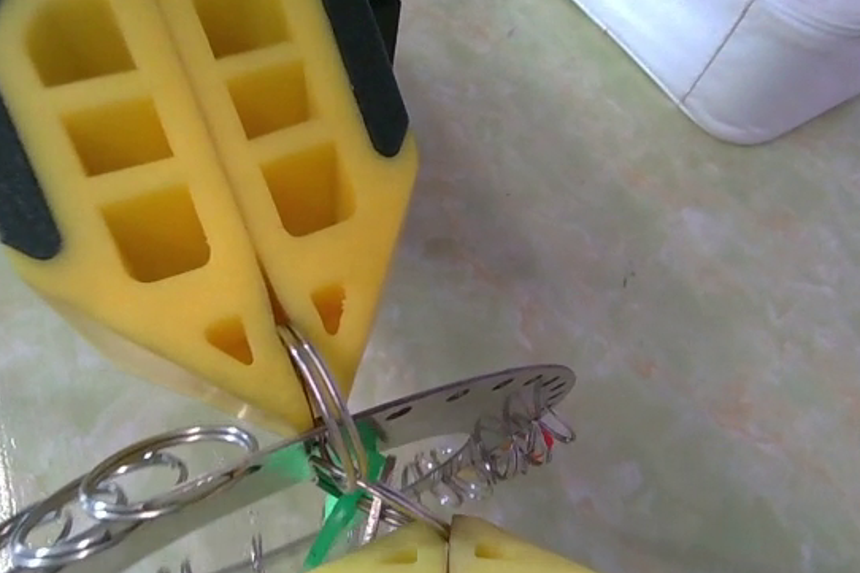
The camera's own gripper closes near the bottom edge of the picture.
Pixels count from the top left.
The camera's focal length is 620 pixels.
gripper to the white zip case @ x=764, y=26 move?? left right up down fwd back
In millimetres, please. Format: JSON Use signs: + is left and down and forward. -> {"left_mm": -178, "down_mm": -72, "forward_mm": 299}
